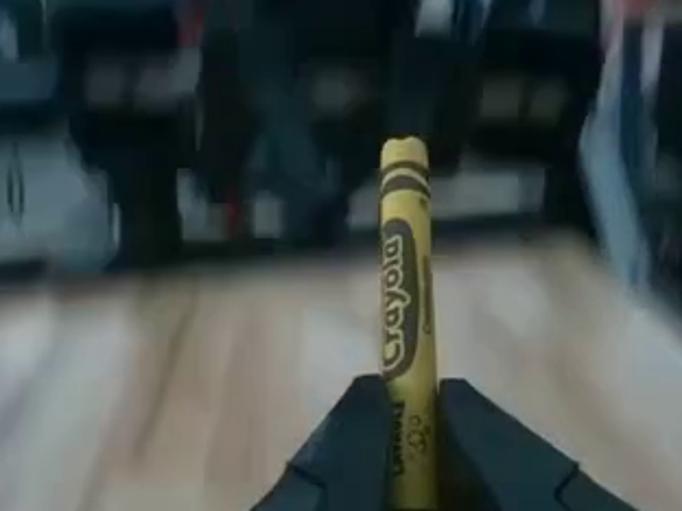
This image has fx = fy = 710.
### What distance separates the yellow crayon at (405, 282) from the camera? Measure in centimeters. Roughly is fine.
roughly 11 centimeters

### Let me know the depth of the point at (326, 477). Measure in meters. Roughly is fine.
roughly 0.07 meters

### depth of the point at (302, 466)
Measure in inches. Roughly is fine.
roughly 3 inches

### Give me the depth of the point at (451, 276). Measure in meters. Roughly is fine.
roughly 0.55 meters

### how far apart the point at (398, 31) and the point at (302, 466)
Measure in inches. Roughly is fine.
roughly 8 inches

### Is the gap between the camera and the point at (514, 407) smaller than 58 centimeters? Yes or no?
yes

